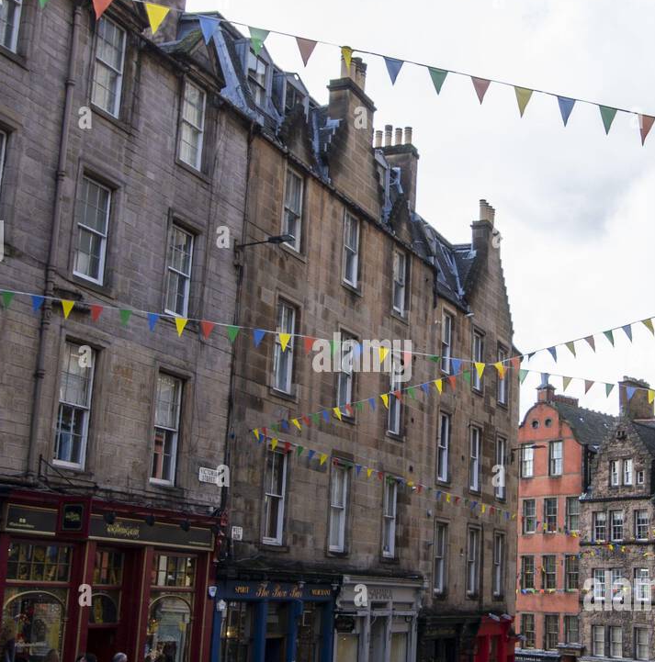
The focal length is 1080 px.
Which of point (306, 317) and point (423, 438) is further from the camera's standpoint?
point (423, 438)

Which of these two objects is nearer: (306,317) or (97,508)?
(97,508)

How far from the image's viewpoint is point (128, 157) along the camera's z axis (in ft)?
69.0

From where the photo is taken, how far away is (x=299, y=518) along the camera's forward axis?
2552cm

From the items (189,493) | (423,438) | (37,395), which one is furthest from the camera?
(423,438)

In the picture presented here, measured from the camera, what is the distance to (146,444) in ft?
68.4

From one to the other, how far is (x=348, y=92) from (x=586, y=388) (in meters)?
13.4

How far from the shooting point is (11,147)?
18.4 m

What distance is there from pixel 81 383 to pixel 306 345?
25.9 ft

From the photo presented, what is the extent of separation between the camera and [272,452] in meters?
25.0

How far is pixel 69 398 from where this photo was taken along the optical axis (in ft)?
63.1

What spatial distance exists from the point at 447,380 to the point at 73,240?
15.9 meters

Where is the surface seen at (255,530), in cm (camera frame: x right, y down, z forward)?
(-159, 442, 2380)

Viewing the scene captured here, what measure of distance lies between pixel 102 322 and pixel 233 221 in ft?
17.2

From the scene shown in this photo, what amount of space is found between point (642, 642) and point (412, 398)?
1077 inches

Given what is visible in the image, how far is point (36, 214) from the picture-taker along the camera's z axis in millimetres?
18674

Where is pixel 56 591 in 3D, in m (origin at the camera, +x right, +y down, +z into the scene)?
(-4.67, 4.50, 18.55)

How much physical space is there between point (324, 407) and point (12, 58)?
11852 millimetres

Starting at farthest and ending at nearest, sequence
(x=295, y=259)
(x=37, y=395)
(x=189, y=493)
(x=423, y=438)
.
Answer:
(x=423, y=438) > (x=295, y=259) > (x=189, y=493) > (x=37, y=395)

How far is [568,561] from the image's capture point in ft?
188

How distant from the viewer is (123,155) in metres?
20.9

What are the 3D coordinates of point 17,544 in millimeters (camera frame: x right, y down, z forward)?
(-5087, 3507, 17765)

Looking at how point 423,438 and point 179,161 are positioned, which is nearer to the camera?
point 179,161
